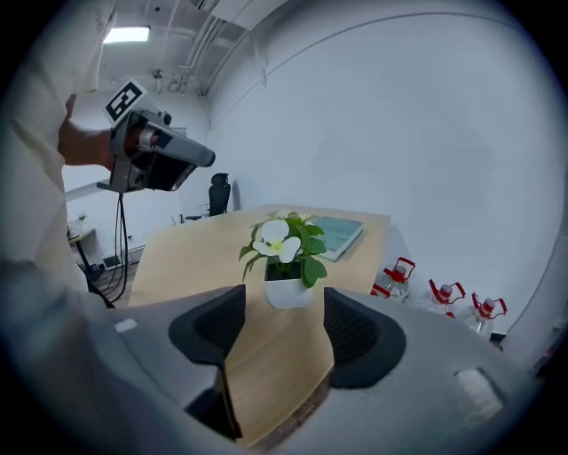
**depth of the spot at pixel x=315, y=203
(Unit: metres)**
0.981 metres.

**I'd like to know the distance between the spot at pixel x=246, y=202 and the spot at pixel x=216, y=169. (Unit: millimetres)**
1052 millimetres.

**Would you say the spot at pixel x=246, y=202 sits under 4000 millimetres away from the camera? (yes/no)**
Yes.

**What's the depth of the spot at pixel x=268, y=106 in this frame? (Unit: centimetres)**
101.7 centimetres.

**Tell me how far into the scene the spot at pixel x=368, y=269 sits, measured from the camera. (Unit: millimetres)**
257 millimetres.

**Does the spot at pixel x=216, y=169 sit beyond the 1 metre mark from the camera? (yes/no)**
Yes.

